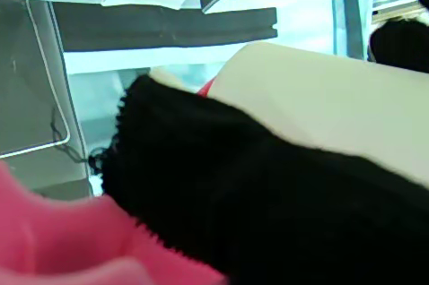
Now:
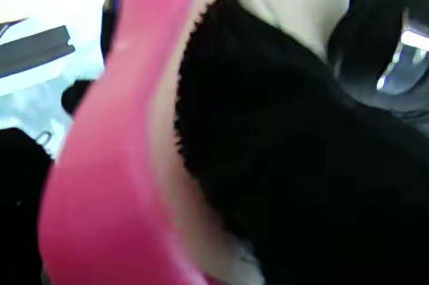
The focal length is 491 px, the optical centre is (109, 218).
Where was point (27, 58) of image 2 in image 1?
[229, 33]
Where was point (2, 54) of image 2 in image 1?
[208, 23]
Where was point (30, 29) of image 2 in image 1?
[239, 4]
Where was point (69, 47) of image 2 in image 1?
[272, 31]
